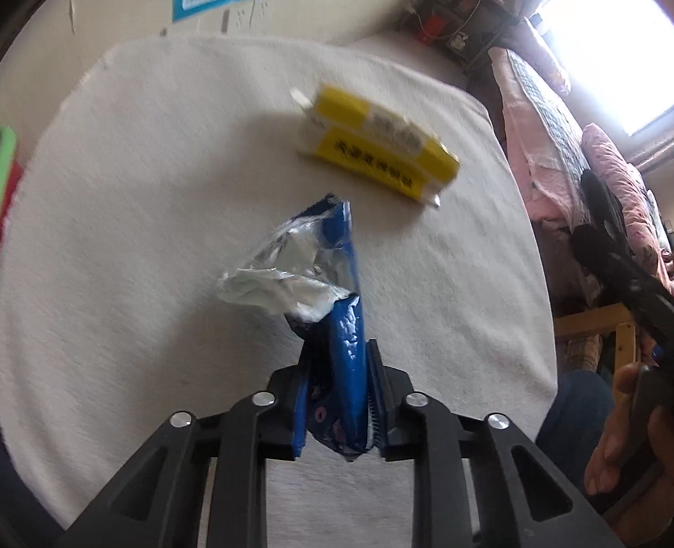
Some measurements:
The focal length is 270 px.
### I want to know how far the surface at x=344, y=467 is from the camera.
0.132 m.

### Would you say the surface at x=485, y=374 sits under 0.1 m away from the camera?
No.

